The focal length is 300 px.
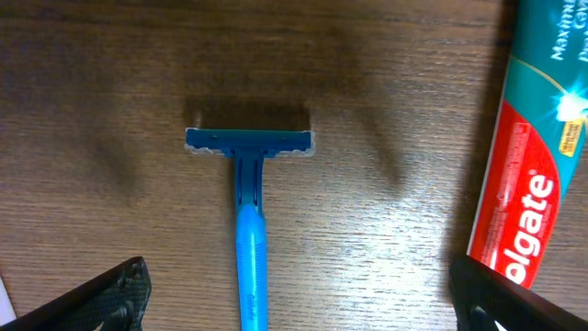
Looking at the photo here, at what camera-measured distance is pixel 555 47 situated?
0.085m

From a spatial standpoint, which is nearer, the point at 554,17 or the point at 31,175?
the point at 554,17

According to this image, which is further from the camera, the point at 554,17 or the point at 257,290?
the point at 257,290

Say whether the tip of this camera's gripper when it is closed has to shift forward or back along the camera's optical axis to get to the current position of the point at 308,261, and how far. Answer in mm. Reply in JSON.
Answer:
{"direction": "forward", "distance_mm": 32}

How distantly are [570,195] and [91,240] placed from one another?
193mm

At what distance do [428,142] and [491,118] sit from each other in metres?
0.023

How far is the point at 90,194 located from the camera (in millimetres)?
116

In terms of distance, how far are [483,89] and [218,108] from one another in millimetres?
92

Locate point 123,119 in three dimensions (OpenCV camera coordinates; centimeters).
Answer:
(-6.0, -1.6, 10.5)

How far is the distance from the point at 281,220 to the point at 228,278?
0.123ft

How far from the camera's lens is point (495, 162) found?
10.0cm

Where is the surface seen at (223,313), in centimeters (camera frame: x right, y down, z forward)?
(-3.1, 6.8, 13.7)

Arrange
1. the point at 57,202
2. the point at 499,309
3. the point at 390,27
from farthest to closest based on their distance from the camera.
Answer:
the point at 57,202 > the point at 390,27 > the point at 499,309

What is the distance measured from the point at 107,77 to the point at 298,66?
65 millimetres

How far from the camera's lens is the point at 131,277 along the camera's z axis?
8.7 cm

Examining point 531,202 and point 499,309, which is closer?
point 499,309

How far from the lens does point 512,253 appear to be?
0.101 m

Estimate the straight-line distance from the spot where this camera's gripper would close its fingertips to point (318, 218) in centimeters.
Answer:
3.0

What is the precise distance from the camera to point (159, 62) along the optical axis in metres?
0.099

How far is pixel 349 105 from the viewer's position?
0.340 ft

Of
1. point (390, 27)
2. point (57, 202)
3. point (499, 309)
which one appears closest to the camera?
point (499, 309)

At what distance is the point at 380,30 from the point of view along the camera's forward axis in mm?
95

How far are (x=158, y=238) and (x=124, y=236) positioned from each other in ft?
0.046

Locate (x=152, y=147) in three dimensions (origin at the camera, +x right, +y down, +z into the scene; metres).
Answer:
(-0.051, -0.006, 0.109)

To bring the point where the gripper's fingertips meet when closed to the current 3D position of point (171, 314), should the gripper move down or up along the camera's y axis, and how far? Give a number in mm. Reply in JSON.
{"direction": "down", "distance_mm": 35}

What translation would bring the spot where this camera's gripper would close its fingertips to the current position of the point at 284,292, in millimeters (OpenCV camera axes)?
(-3, 22, 38)

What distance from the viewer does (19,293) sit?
13.2 centimetres
